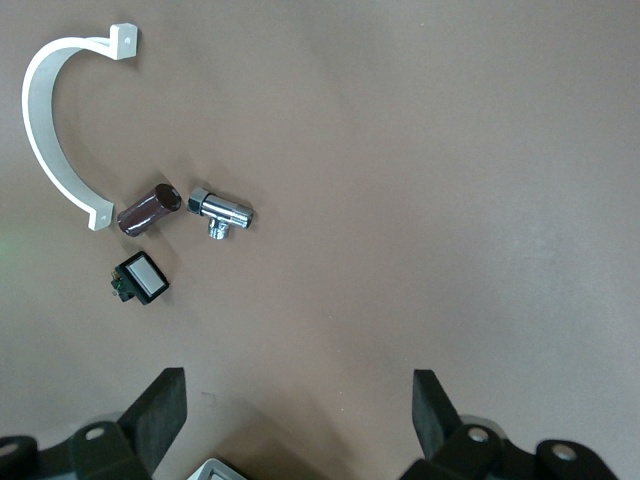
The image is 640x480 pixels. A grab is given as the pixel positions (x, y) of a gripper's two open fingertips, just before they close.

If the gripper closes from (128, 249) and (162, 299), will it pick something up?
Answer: Yes

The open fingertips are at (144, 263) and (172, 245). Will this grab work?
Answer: No

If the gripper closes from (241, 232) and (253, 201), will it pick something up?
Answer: Yes

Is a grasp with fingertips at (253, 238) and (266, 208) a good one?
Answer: No

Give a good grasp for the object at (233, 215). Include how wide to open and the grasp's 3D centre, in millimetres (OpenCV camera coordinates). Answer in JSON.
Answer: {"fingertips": [[213, 241], [229, 188]], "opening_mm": 61, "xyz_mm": [-98, -27, 371]}

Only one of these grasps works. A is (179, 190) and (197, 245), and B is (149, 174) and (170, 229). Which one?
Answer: B

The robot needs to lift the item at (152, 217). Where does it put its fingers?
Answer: [[139, 188], [169, 228]]

